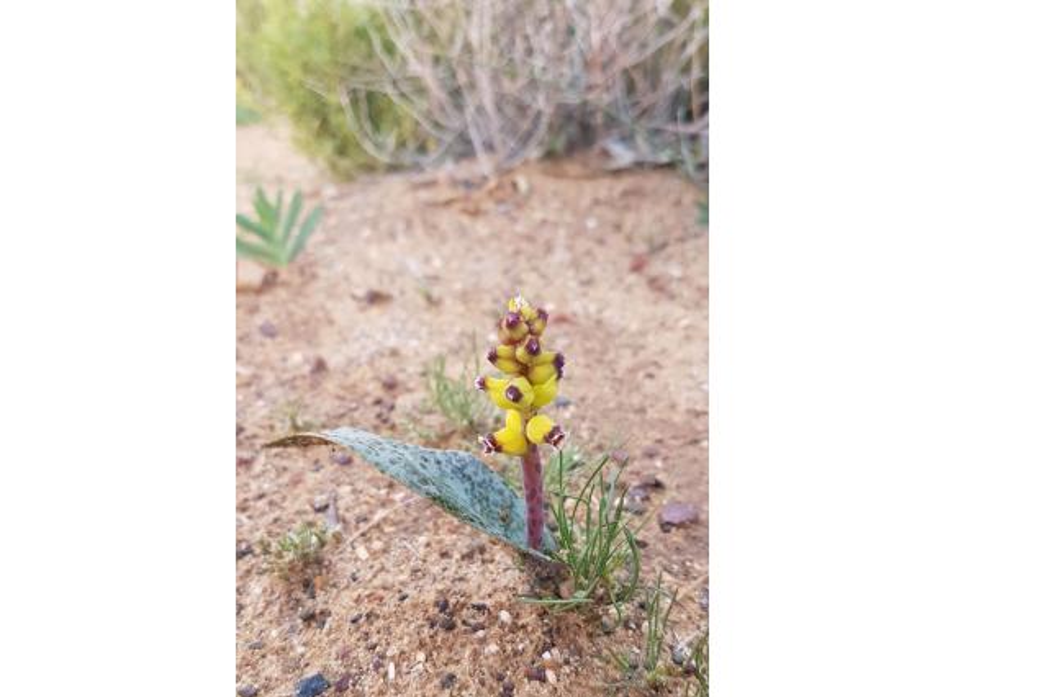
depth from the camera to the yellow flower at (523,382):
25.4in
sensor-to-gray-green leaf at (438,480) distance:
26.8in
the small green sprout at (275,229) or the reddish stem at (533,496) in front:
The reddish stem
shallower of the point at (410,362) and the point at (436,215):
The point at (410,362)
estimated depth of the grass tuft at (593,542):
27.3in
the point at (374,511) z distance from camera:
30.7in
